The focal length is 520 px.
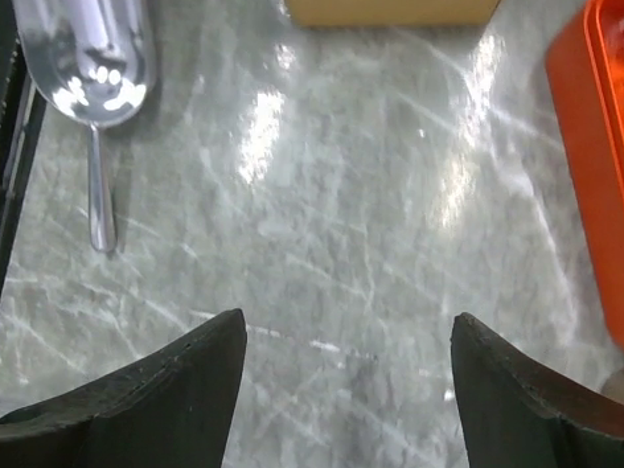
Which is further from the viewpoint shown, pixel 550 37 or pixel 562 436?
pixel 550 37

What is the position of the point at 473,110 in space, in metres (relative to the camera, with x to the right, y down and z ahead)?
(0.087, -0.066, 0.276)

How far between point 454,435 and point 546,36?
22.2cm

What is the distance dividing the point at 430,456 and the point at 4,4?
0.340 meters

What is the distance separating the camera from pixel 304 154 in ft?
0.941

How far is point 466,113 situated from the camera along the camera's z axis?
277 mm

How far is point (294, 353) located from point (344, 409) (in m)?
0.041

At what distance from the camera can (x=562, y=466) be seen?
0.190 ft

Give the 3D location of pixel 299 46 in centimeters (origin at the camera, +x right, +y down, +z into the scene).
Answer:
(-0.6, -10.1, 28.9)

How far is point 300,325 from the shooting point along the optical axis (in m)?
0.284

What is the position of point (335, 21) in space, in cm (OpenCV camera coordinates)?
(1.3, -11.1, 27.8)

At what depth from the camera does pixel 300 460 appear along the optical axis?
0.282m

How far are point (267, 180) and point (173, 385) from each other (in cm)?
20.0

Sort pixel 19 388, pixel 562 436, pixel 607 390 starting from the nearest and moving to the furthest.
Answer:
pixel 562 436 < pixel 607 390 < pixel 19 388

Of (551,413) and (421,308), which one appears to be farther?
(421,308)

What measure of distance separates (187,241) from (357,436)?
142 mm

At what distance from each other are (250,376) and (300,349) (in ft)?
0.103

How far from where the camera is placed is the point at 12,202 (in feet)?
1.008

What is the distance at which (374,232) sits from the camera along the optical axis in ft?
0.921

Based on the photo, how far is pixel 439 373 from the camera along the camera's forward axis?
0.274 m

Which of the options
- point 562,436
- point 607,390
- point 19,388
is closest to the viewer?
point 562,436

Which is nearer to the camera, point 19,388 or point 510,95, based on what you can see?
point 510,95

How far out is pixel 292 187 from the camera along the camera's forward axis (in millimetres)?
287
